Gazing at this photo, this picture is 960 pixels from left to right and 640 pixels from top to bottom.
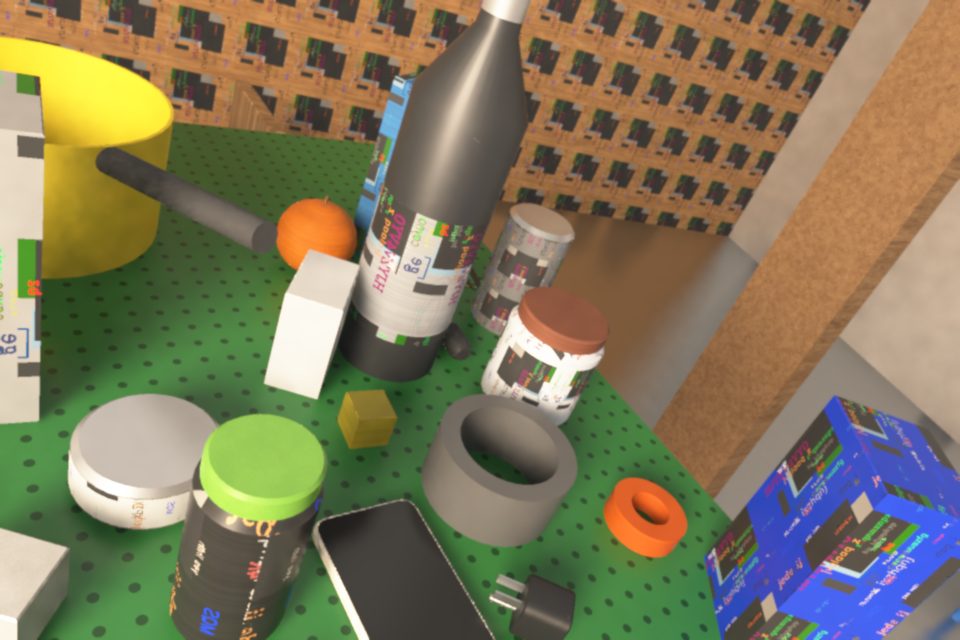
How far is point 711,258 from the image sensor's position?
3.650 meters

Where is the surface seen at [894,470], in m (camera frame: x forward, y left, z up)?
(0.417, -0.241, -0.088)

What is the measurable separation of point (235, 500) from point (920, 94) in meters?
1.439

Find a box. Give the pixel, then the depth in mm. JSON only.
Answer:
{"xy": [311, 323], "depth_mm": 517}

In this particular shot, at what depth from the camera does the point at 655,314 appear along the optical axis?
9.545 feet

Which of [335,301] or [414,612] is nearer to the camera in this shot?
[414,612]

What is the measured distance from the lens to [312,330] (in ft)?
1.708

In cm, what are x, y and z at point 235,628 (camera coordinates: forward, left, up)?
(36.1, 12.3, -15.5)

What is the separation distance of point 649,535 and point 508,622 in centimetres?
13.8

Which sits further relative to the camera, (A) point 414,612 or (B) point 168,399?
(B) point 168,399

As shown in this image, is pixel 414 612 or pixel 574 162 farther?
pixel 574 162

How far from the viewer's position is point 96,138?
682mm

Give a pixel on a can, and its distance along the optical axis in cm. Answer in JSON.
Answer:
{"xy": [521, 262], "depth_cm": 67.0}

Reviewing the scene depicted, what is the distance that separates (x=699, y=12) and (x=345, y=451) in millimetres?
3094

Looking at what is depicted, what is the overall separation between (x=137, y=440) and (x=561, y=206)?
3.166 meters

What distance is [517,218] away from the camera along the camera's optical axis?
66.4 cm

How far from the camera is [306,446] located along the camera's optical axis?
13.68 inches

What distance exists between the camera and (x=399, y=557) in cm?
45.4

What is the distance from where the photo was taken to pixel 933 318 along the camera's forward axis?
3.020 metres
